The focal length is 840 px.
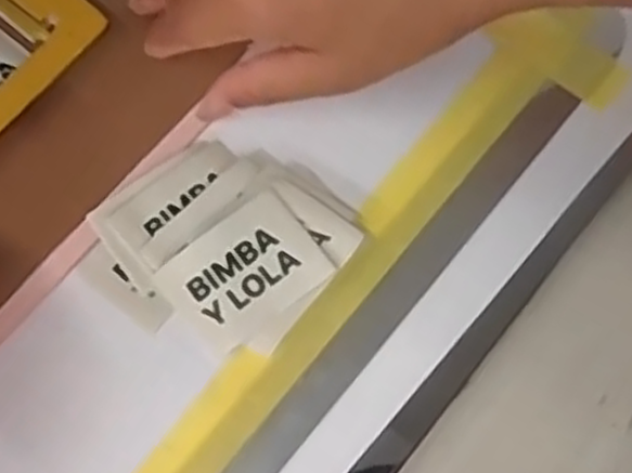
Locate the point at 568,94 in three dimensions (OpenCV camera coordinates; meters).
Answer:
(0.101, -0.058, 0.357)

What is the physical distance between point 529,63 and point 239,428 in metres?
0.19

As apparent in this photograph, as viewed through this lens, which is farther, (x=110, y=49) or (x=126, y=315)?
(x=110, y=49)

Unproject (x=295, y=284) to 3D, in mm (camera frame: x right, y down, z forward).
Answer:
(-8, 18, 315)

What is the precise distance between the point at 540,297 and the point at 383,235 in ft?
0.23

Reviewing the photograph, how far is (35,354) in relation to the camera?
0.31m

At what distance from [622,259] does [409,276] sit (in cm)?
9.2

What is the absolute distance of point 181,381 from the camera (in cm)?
31.3

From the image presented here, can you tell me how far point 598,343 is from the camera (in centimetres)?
34.7

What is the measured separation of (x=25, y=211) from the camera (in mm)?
331

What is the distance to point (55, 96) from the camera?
349mm

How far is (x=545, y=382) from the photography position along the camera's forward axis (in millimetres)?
341

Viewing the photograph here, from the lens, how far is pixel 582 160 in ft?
1.16

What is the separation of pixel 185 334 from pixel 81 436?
5.4cm

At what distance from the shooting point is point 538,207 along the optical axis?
13.54 inches

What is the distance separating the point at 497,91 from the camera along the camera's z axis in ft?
1.16

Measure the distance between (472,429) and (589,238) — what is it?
9.3 centimetres

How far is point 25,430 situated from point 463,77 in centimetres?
22.3

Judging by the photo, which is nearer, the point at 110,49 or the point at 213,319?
the point at 213,319

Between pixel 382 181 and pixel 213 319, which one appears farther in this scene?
pixel 382 181

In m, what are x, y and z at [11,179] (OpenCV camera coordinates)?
(-0.125, -0.024, 0.336)
